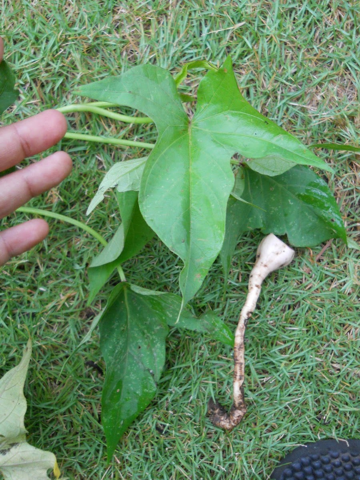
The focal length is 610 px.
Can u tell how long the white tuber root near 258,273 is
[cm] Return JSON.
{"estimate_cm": 12}
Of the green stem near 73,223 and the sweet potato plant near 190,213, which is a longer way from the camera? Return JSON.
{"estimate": "green stem"}
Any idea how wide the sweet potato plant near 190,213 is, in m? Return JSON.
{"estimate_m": 0.16}
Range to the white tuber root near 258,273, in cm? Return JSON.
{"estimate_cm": 38}
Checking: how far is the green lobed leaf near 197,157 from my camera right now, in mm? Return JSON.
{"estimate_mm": 312}
